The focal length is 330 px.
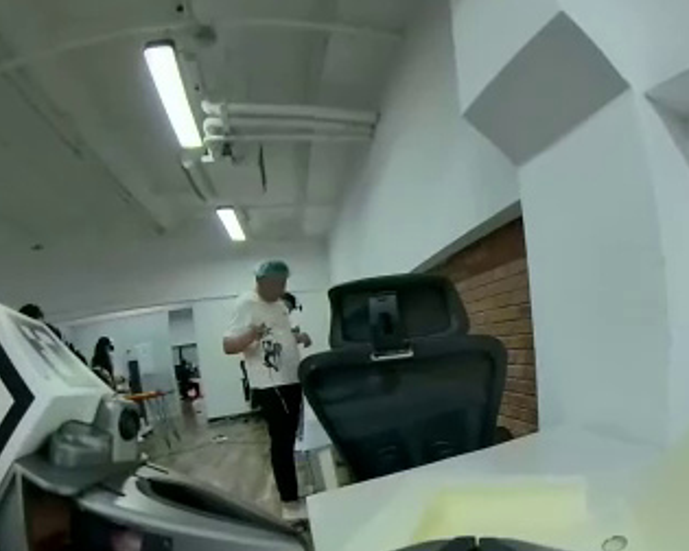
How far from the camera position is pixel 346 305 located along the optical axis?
79.7 centimetres

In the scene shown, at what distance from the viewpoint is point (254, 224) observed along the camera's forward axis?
518.4 centimetres

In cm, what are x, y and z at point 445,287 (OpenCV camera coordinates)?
(22.4, 2.2, 74.2)

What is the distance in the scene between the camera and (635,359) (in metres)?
0.43

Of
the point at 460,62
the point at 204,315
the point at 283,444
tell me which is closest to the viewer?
the point at 460,62

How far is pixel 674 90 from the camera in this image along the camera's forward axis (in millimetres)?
424

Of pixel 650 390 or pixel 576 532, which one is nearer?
pixel 576 532

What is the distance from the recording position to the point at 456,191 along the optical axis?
1.37 meters

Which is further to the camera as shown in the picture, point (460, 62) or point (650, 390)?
point (460, 62)

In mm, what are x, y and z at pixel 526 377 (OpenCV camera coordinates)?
(649, 359, 1039)

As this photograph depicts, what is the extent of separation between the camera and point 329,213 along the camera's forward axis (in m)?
4.92

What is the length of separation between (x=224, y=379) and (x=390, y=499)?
482.2 cm

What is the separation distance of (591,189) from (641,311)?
29.6 cm

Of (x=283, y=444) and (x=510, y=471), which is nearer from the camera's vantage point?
(x=510, y=471)

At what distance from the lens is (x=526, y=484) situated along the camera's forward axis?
30.0 cm

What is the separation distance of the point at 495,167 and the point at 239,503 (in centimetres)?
119.7

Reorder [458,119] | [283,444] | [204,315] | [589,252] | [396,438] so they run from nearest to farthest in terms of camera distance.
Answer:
[589,252] → [396,438] → [458,119] → [283,444] → [204,315]

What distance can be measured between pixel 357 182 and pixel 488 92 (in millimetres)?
2577

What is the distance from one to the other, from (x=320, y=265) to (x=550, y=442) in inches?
184.77

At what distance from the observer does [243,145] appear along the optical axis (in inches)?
126.00

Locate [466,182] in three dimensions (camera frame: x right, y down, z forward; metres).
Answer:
(0.457, -0.389, 1.283)

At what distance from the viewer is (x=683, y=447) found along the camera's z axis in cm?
31.5

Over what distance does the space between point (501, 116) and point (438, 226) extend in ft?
2.60
